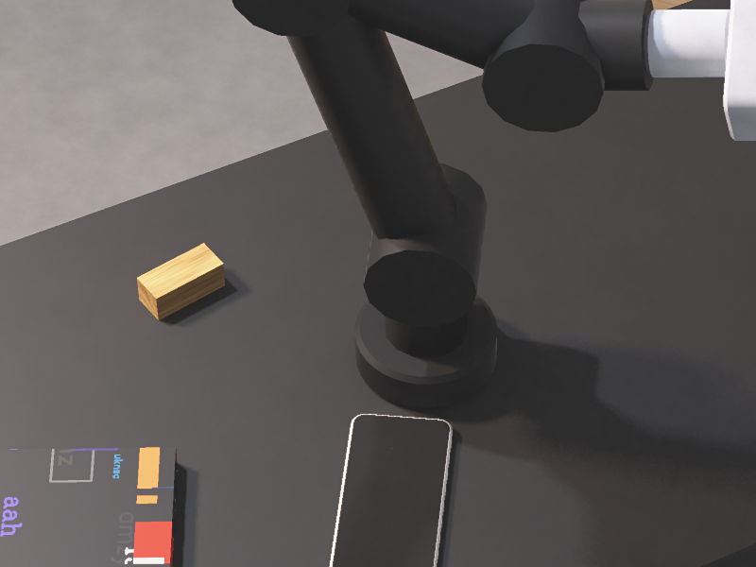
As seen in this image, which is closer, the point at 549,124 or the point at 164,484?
the point at 549,124

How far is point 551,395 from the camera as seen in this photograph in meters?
2.186

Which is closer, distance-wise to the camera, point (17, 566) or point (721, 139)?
point (17, 566)

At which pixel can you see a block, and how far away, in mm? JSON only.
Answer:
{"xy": [180, 282], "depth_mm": 2235}

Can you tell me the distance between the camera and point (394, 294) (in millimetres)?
2099

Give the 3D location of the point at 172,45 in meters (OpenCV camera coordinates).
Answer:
(-0.267, -0.309, 3.777)

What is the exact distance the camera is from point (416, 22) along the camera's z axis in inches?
76.00

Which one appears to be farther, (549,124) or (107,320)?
(107,320)

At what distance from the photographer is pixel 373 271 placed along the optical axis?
2084mm

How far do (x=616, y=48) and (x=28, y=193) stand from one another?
1758 millimetres

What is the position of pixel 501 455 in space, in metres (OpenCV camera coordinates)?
(0.091, 0.127, 2.147)

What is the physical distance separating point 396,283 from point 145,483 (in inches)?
9.18

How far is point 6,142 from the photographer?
12.004 ft

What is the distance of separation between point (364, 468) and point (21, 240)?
1.194 ft

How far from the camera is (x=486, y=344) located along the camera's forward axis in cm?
217.5

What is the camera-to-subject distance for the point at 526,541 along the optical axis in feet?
6.864

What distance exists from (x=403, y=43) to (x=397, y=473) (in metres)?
1.709

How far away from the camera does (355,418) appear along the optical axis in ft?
7.095
